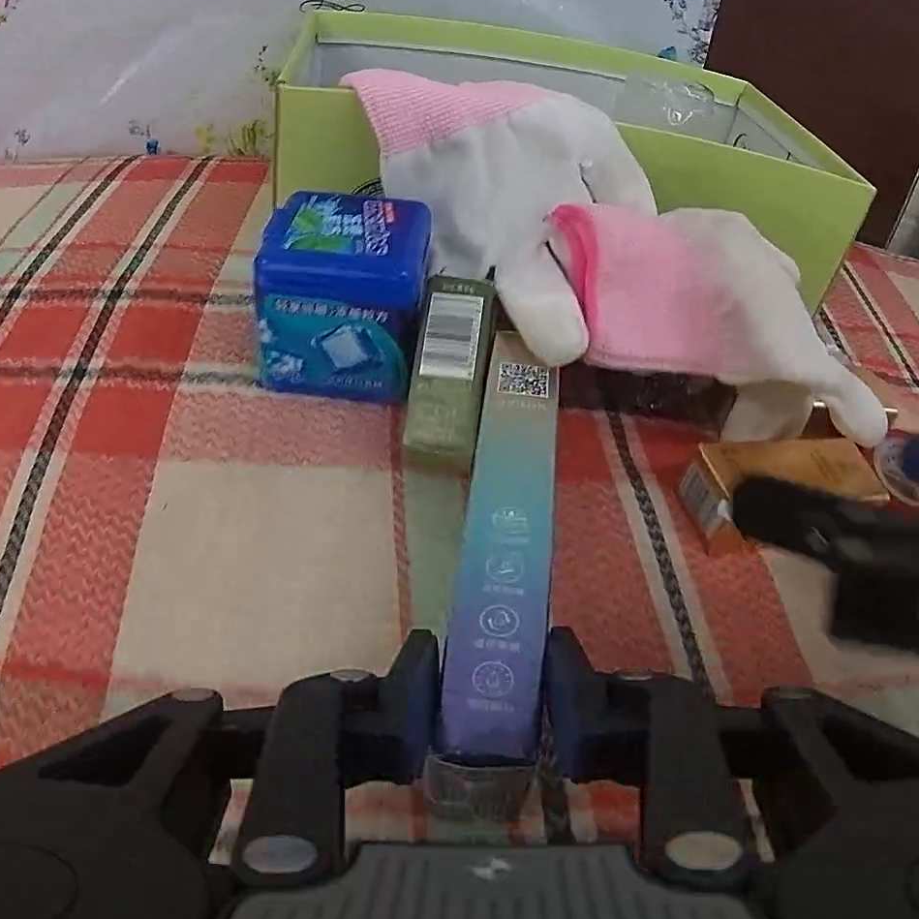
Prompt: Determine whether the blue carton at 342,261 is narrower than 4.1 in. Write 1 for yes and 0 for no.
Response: 1

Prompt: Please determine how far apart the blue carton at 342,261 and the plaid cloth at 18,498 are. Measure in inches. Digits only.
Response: 5.0

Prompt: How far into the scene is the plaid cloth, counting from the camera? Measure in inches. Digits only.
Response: 7.5

